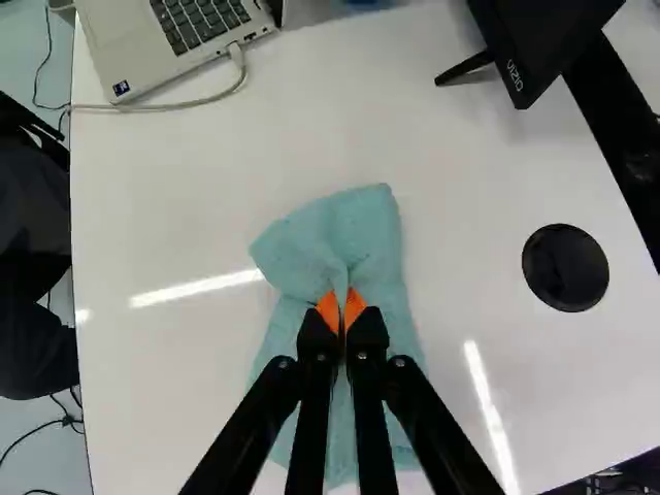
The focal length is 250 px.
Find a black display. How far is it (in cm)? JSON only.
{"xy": [536, 46], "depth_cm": 20.0}
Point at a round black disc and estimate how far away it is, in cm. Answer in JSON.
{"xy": [566, 270], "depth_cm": 24.5}
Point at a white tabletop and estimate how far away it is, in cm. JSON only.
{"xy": [156, 206], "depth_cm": 26.5}
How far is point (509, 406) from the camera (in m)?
0.225
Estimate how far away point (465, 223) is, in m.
0.259
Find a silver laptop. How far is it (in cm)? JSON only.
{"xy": [176, 31], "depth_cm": 29.7}
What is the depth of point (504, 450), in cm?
21.8
